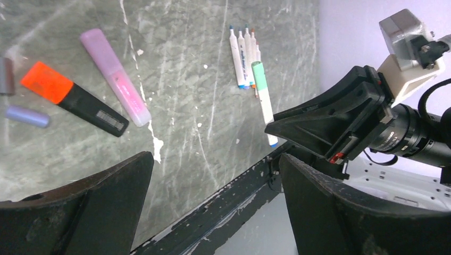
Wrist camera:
required lateral move for the orange highlighter at column 46, row 82: left
the pink highlighter at column 93, row 38 from gripper fingertips (mm): 188
the orange highlighter at column 46, row 82 forward distance from tips along the gripper's pointing direction (mm): 83
the blue cap at column 21, row 114 depth along approach from the gripper tips (mm): 57
the blue cap at column 21, row 114 side relative to gripper (left/right): left
